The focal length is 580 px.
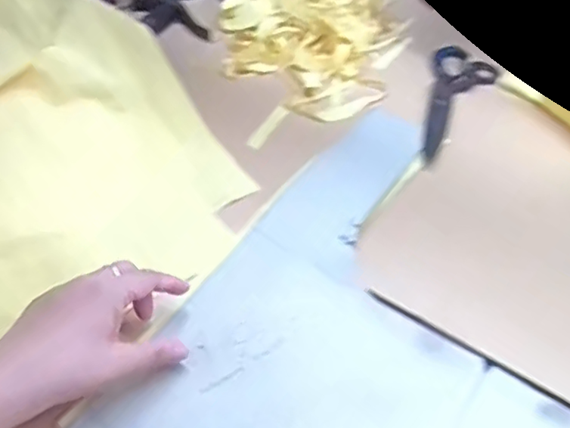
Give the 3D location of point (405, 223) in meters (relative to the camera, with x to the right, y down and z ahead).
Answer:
(0.112, 0.009, 0.534)

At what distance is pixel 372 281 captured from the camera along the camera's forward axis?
492mm

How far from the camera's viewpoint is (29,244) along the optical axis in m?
0.454

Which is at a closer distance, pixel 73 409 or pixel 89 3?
pixel 73 409

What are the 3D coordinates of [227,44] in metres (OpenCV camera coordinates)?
(-0.069, -0.203, 0.690)

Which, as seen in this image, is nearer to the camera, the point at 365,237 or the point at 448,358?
the point at 448,358

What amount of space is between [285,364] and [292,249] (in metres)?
0.107

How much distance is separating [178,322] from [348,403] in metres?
0.145

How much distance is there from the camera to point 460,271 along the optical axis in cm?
51.4

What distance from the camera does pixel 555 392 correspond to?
438mm

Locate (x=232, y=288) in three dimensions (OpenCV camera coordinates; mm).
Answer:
(-43, 62, 477)

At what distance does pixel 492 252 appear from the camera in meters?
0.533

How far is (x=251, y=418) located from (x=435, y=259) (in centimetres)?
21.8

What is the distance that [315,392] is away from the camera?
424mm

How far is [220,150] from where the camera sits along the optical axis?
0.577 m

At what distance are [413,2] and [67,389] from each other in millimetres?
697

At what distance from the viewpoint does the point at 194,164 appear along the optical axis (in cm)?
55.6

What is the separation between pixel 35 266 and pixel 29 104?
0.148m

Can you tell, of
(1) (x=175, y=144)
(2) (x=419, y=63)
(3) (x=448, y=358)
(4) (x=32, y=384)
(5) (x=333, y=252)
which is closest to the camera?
(4) (x=32, y=384)

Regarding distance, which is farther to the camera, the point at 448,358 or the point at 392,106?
the point at 392,106

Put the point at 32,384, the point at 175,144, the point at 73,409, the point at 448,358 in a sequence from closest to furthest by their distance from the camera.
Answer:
the point at 32,384
the point at 73,409
the point at 448,358
the point at 175,144

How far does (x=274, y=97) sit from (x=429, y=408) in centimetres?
37.0

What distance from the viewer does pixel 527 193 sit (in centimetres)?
57.9
